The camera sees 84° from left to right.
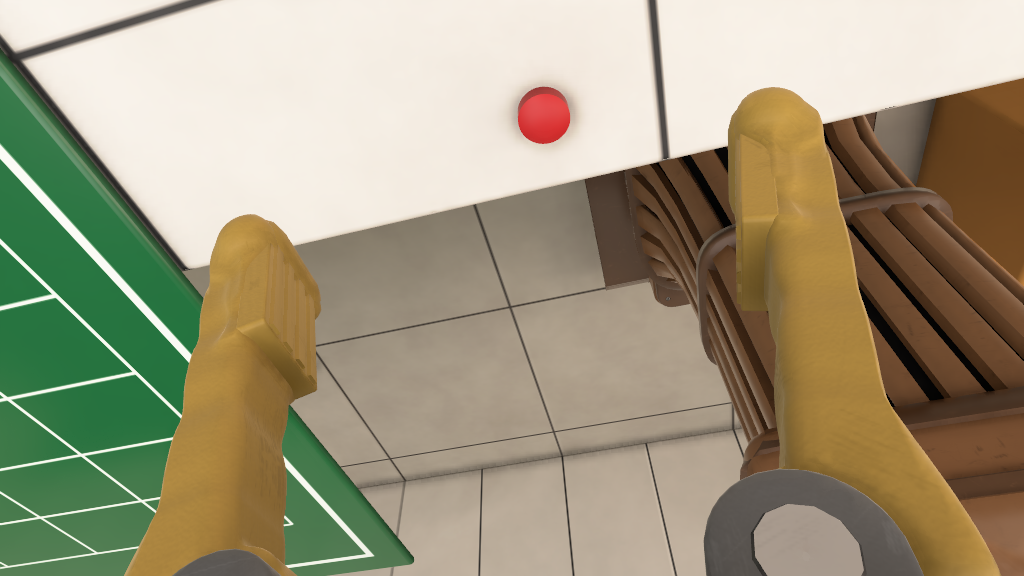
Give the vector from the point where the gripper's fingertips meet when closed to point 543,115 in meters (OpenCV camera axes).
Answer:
(0.015, -0.052, 0.102)

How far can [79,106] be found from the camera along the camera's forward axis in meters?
0.242

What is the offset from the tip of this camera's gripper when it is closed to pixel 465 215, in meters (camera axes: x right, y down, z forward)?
(-0.092, -0.128, 1.021)

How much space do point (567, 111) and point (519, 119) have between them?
20mm

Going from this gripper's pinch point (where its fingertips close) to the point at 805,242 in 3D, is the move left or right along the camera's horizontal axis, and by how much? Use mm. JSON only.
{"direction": "right", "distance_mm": 46}

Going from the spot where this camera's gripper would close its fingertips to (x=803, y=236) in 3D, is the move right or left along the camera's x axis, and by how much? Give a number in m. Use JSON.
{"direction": "right", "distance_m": 0.047}

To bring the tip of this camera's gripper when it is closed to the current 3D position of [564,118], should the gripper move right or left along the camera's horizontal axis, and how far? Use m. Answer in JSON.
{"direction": "right", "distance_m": 0.024}

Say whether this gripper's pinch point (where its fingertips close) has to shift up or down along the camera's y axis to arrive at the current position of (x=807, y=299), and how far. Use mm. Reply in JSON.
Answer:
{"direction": "down", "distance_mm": 21}

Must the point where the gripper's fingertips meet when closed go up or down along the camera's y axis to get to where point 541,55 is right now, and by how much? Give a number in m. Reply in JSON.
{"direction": "up", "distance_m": 0.075}

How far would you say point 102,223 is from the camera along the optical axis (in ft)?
0.887

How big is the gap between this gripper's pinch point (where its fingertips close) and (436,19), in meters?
0.125

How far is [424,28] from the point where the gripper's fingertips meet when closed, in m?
0.126

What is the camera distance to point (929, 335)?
17.90 inches

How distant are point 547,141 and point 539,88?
0.022 meters

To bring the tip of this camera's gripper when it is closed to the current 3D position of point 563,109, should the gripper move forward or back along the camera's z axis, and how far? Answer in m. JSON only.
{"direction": "forward", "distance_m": 0.102}

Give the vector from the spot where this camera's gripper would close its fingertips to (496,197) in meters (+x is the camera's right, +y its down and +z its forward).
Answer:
(-0.005, -0.024, 0.140)

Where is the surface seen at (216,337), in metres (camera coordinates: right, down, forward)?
(-0.056, 0.009, 0.108)

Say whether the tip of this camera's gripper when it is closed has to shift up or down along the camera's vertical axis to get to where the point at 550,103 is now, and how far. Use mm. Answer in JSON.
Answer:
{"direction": "up", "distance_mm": 56}

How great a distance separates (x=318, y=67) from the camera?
0.233 meters

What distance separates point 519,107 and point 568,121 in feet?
0.071
